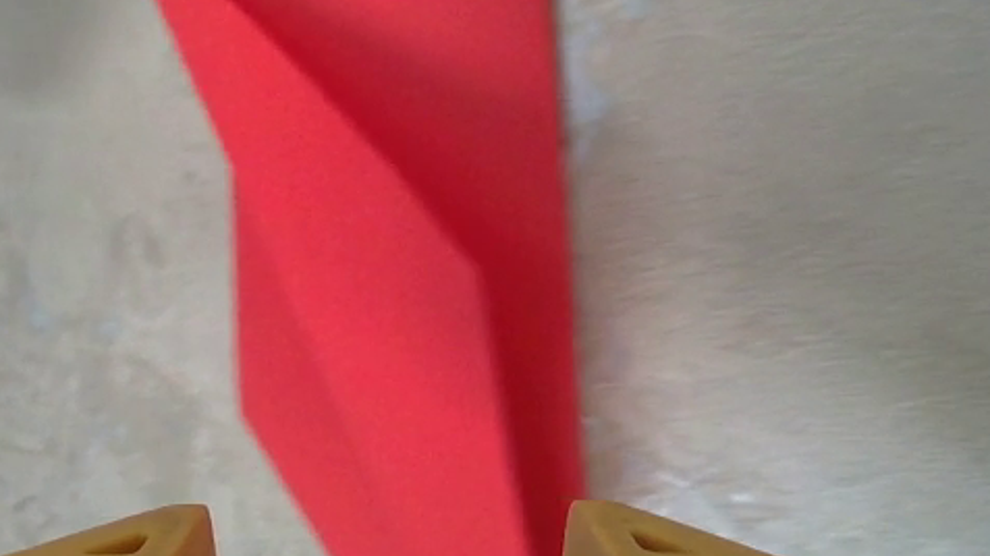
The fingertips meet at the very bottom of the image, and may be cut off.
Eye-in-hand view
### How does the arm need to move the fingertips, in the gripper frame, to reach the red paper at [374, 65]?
You'd move 0.4 centimeters left, 3.1 centimeters up and 9.3 centimeters forward.

